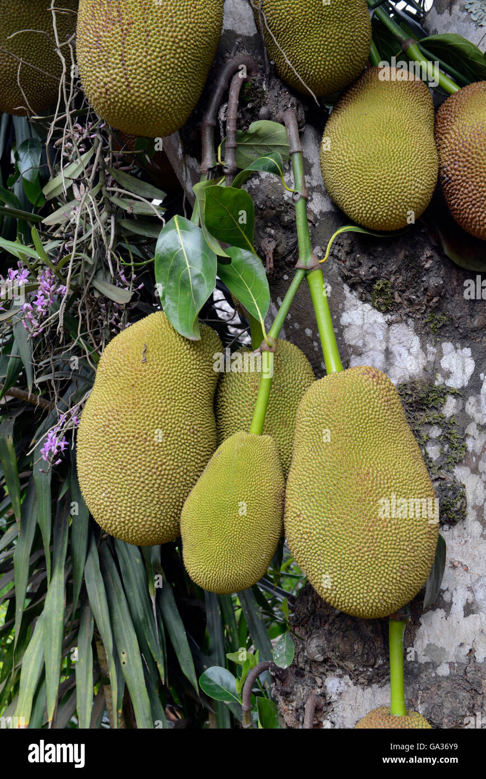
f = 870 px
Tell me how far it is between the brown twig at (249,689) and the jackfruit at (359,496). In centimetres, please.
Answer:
54
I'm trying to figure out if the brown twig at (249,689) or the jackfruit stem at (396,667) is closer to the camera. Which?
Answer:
jackfruit stem
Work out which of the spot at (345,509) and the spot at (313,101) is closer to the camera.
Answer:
spot at (345,509)
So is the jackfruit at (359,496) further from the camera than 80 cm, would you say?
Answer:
yes
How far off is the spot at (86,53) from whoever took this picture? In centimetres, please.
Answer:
148
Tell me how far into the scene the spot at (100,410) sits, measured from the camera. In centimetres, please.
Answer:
145
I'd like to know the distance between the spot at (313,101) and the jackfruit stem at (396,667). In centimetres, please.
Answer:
101
